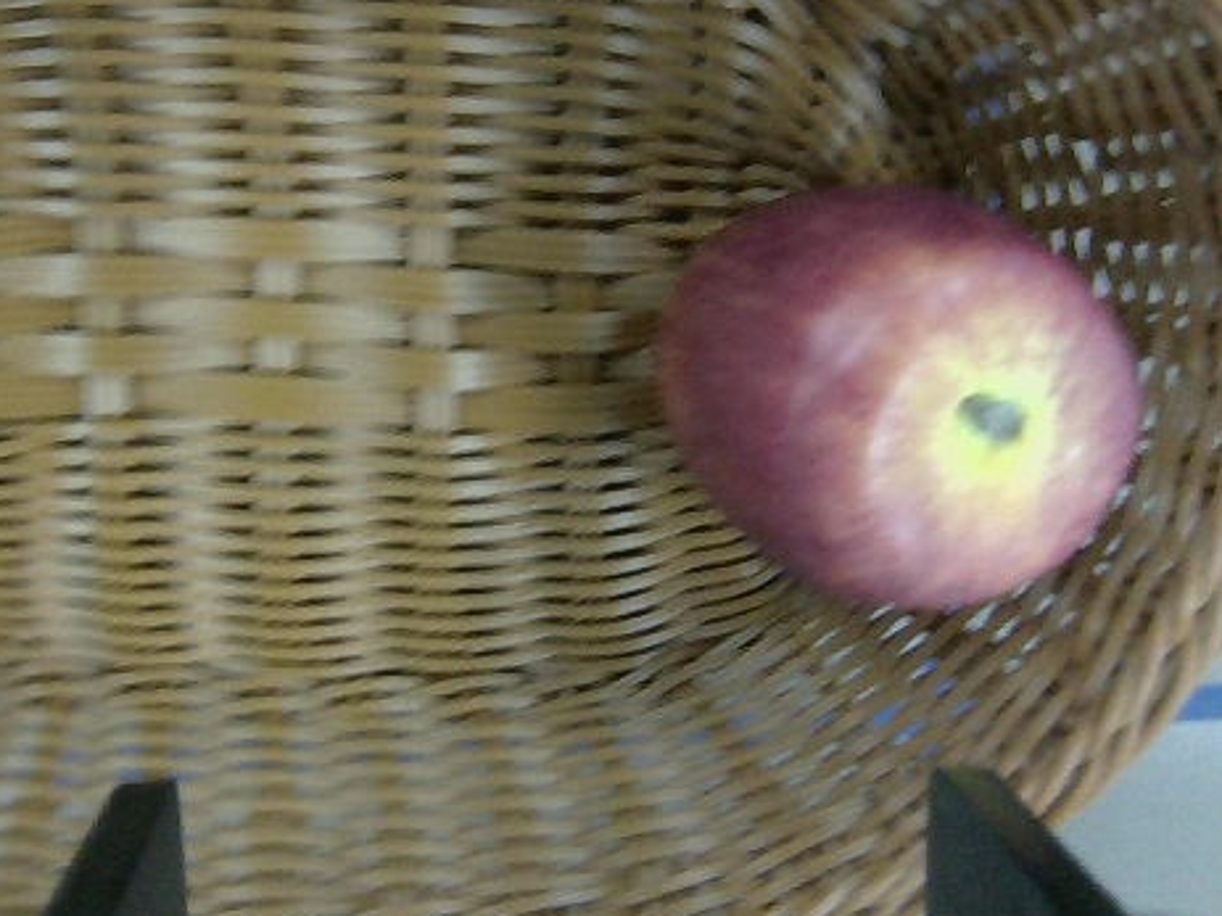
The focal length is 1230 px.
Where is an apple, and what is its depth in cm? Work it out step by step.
Position in the image: (901, 386)
Edges: (694, 255), (1094, 529)
Size in the image = sqrt((1094 - 694)^2 + (529 - 255)^2) = 485 px
Real size: about 8.5 cm
Depth = focal length * real size / size in the image = 1230 * 8.5 / 485 = 21.6 cm
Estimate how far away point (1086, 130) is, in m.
0.234
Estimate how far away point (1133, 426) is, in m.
0.212
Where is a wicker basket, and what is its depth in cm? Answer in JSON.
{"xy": [172, 157], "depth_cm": 24.4}
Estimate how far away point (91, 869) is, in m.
0.124
